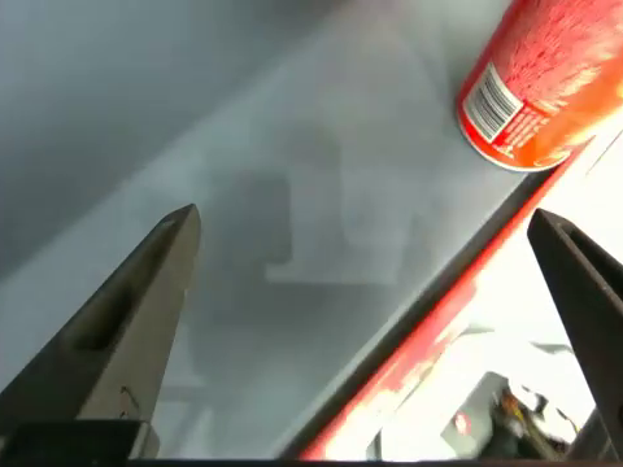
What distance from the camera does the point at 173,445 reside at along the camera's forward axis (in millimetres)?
177

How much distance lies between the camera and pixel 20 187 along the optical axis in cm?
21.4

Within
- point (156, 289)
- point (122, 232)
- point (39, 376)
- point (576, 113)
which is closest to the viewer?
point (39, 376)

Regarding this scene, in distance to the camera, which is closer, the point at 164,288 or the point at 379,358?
the point at 164,288

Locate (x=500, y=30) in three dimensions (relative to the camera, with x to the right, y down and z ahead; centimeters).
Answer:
(8.0, -8.6, 17.6)

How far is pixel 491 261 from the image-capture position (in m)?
0.20

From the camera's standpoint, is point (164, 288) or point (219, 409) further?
point (219, 409)

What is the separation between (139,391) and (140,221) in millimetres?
132

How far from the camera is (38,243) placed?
0.21 m

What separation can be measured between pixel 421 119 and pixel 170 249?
163 mm

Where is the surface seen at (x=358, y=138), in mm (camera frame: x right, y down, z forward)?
(25, -50, 222)

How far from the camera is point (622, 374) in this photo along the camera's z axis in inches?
3.24

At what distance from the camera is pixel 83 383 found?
7.4 cm

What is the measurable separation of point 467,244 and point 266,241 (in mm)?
98

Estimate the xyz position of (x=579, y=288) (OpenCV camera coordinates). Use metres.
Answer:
(0.065, 0.013, 0.099)

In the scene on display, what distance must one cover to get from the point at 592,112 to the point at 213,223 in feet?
0.56

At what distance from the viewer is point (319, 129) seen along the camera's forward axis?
8.80 inches

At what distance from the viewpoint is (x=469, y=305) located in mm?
204

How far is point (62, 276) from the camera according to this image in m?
0.20

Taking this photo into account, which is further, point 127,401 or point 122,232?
point 122,232

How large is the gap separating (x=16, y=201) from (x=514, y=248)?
24.7 centimetres

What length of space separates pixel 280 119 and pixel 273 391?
0.13 m

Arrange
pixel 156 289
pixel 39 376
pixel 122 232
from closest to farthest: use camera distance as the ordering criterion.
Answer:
pixel 39 376 → pixel 156 289 → pixel 122 232
